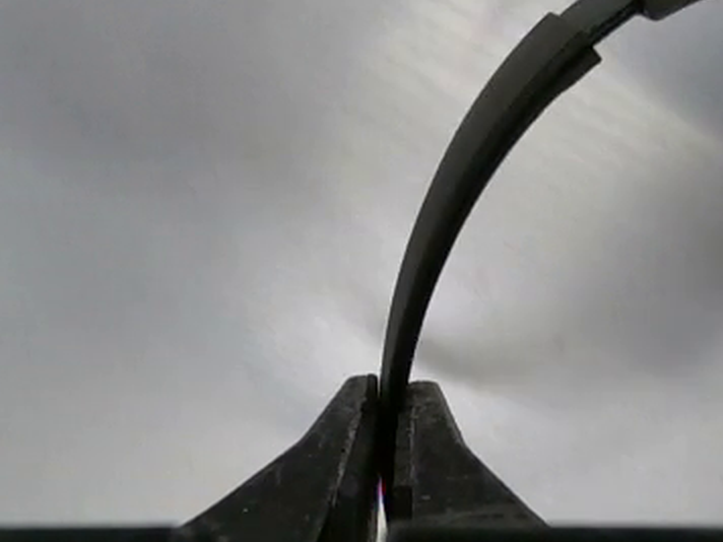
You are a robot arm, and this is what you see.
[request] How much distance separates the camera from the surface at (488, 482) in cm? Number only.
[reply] 9
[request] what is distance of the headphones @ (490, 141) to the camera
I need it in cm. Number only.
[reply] 11
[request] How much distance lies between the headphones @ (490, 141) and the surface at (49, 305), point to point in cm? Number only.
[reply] 15
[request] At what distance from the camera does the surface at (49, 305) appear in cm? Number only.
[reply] 22
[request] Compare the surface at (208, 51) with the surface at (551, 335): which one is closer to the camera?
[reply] surface at (208, 51)
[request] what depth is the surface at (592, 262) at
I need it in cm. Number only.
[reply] 24
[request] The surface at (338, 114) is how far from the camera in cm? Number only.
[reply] 21
